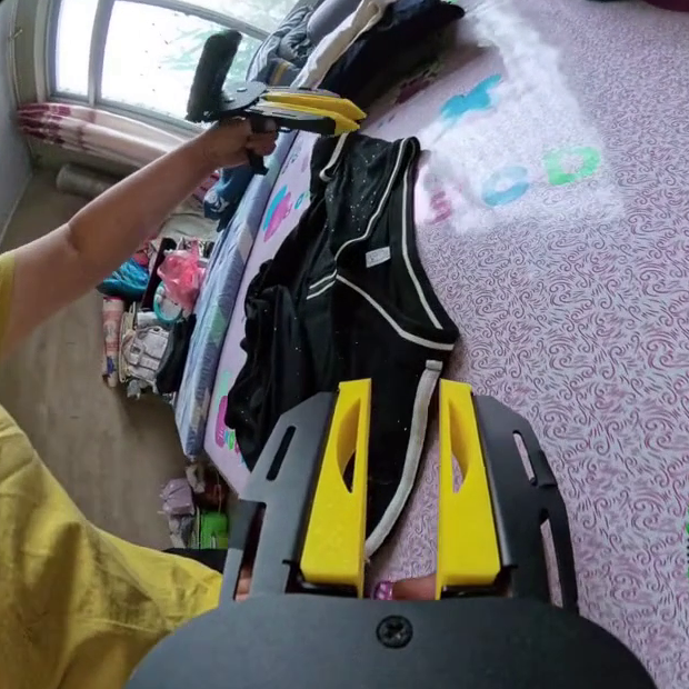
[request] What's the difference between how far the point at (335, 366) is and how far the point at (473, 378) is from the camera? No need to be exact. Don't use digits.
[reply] eleven centimetres
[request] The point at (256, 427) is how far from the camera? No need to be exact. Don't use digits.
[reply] forty-seven centimetres
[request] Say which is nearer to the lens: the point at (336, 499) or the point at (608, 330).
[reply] the point at (336, 499)
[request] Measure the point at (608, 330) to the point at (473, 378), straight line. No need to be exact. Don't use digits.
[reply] nine centimetres
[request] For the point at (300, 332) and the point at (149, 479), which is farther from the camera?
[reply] the point at (149, 479)
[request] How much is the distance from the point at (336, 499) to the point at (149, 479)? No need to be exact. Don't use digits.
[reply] three hundred forty-four centimetres
